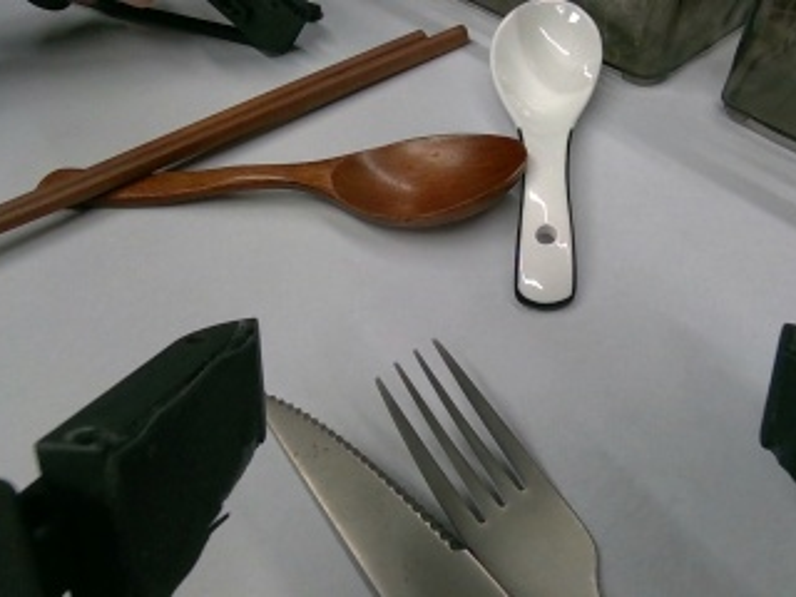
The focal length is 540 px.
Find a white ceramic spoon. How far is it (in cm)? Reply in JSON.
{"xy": [548, 50], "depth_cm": 20.9}
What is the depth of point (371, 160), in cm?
18.0
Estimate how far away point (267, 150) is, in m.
0.21
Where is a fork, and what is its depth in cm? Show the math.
Location: (518, 526)
Edge pixels: (449, 515), (528, 455)
Size in pixels = √((528 − 449)² + (515 − 455)²) = 99 px
Real size ≈ 2.3 cm
Distance = focal length × real size ÷ size in pixels = 540 × 2.3 ÷ 99 = 12.5 cm
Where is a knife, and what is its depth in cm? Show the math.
Location: (416, 563)
Edge pixels: (343, 541), (396, 485)
Size in pixels = √((396 − 343)² + (541 − 485)²) = 77 px
Real size ≈ 1.6 cm
Distance = focal length × real size ÷ size in pixels = 540 × 1.6 ÷ 77 = 11.2 cm
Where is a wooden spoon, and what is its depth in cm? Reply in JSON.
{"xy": [419, 182], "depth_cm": 17.2}
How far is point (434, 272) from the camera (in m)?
0.17
